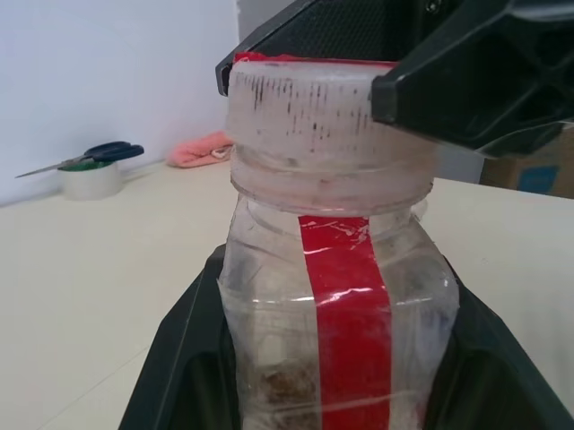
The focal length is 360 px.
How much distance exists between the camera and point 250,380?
6.2cm

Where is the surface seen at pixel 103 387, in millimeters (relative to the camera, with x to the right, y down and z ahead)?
(-116, 109, 221)

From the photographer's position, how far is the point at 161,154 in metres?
0.705

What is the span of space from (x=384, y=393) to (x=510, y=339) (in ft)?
0.078

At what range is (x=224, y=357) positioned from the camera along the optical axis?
59mm

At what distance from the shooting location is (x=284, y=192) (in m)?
0.061

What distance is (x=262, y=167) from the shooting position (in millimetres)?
62

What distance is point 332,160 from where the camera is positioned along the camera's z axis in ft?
0.188

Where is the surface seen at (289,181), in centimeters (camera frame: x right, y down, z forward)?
(0.0, -0.6, 6.1)

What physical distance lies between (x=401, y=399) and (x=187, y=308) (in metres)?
0.042

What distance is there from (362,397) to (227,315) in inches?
1.07

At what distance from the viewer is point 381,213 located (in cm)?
6.1

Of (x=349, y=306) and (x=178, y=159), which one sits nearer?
(x=349, y=306)

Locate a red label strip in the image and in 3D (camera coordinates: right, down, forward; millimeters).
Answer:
(345, 314), at (9, 16, 56)

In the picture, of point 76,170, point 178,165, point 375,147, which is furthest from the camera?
point 178,165

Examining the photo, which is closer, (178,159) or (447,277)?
(447,277)

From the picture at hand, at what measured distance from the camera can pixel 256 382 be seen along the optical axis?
0.203ft
